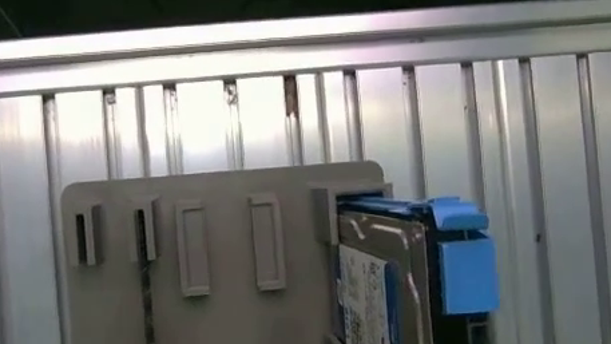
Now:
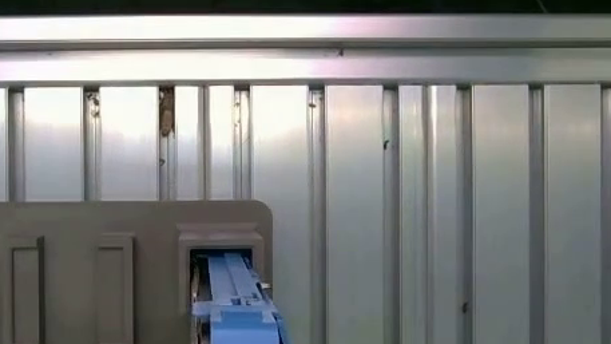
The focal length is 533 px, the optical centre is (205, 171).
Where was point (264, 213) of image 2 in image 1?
[377, 170]
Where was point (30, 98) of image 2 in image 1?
[181, 92]
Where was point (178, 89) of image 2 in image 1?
[299, 76]
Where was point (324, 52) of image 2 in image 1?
[409, 40]
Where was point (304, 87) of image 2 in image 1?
[398, 68]
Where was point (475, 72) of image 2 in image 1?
[532, 48]
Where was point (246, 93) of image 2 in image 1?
[351, 76]
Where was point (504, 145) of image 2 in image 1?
[560, 104]
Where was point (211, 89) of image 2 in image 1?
[325, 75]
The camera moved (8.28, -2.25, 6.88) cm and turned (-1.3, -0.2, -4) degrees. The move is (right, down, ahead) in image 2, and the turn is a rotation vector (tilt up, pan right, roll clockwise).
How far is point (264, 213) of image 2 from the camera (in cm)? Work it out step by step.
In image 1: (377, 170)
Lens distortion: small
Without the rotation = (377, 170) rotated by (1.3, 0.2, 4) degrees = (379, 170)
Disparity in x = 379 - 264 = 115 px
Pixels from centre = 379 - 205 = 174 px
Depth = (focal length * move right - pixels from centre * move ahead) / disparity = (533 * 8.28 - 174 * 6.88) / 115 = (4413.24 - 1197.12) / 115 = 3216.12 / 115 = 28.0 cm
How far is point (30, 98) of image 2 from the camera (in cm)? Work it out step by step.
In image 1: (181, 92)
Lens distortion: small
Without the rotation = (181, 92) rotated by (1.3, 0.2, 4) degrees = (189, 78)
Disparity in x = 189 - 30 = 159 px
Pixels from centre = 189 - 205 = -16 px
Depth = (focal length * move right - pixels from centre * move ahead) / disparity = (533 * 8.28 - (-16) * 6.88) / 159 = (4413.24 - (-110.08)) / 159 = 4523.32 / 159 = 28.4 cm
